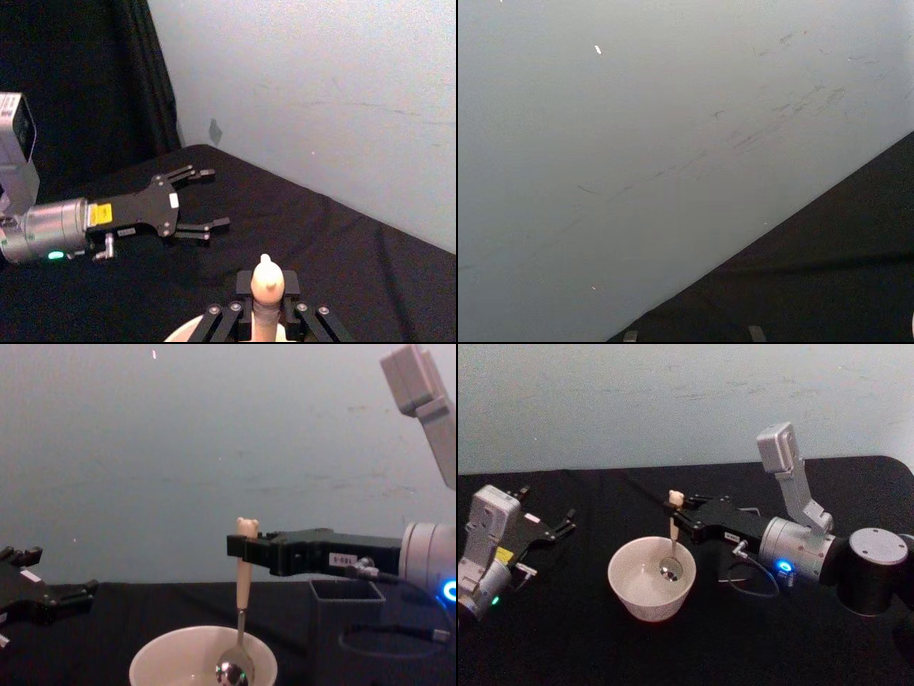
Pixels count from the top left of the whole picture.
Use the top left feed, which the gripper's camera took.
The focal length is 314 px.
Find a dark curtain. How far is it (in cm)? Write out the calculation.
Pixel: (72, 79)
Edge pixels: (24, 92), (160, 51)
Size in the image = sqrt((160 - 24)^2 + (92 - 51)^2) = 142 px
Actual size ≈ 34.7 cm
Distance from the camera = focal length * actual size / size in the image = 314 * 34.7 / 142 = 76.7 cm
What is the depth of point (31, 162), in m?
0.262
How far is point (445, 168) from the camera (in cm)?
37.8
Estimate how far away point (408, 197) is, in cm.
43.5
